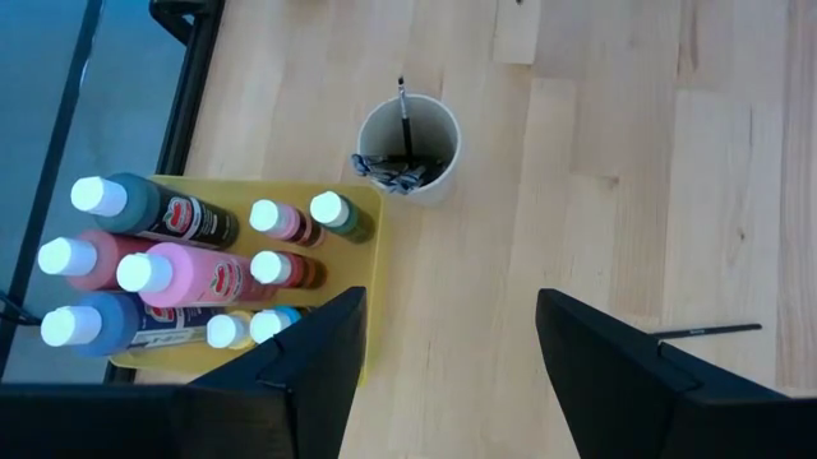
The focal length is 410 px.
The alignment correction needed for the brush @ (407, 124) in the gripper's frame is 1.5 cm left and 2.3 cm up.
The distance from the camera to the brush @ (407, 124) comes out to 35.3 cm.
